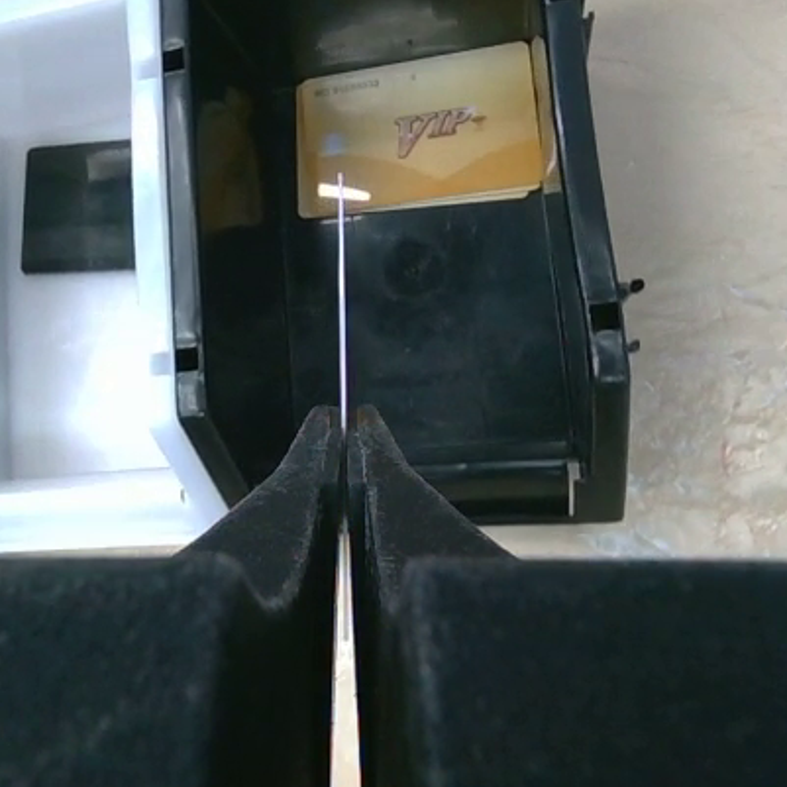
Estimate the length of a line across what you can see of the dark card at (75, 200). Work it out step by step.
Actual size: about 5.3 cm
Endpoints: (74, 144), (78, 272)
Size in the image = sqrt((78 - 74)^2 + (272 - 144)^2) = 128 px
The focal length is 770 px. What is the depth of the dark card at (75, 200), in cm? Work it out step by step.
Distance = focal length * actual size / size in the image = 770 * 5.3 / 128 = 31.9 cm
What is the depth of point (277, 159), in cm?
29.1
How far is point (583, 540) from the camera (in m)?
0.26
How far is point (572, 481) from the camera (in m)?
0.22
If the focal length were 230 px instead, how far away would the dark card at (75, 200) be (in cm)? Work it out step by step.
Distance = focal length * actual size / size in the image = 230 * 5.3 / 128 = 9.5 cm
